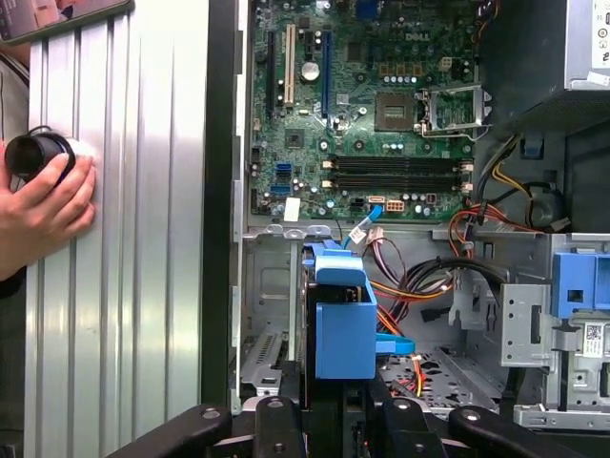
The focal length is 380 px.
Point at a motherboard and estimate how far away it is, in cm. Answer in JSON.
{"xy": [367, 93], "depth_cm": 41.4}
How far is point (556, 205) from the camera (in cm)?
41.5
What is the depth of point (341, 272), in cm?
12.4
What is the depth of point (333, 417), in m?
0.125
